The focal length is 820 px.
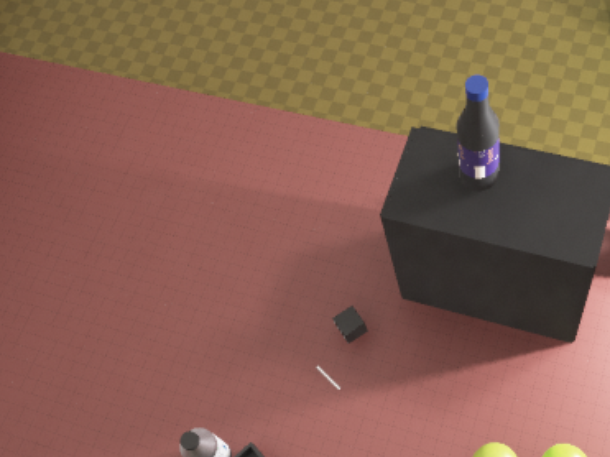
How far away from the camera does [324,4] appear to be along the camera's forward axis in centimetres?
281.8

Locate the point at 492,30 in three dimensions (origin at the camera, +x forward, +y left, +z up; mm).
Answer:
(2633, -602, 635)

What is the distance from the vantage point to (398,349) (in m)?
1.521

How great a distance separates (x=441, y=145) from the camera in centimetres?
130.5

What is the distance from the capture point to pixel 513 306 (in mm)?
1400

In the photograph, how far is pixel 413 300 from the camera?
1.549 metres

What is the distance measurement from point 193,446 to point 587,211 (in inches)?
28.96

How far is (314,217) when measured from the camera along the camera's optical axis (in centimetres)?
168.3

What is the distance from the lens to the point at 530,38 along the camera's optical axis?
2590 millimetres

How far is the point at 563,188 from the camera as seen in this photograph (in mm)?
1228

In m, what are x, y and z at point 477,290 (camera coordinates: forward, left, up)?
(1.392, -0.296, -0.106)

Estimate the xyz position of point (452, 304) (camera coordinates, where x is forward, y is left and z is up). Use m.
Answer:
(1.498, -0.273, -0.141)

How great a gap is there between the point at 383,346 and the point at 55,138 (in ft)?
2.955

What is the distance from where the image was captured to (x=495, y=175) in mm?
1234
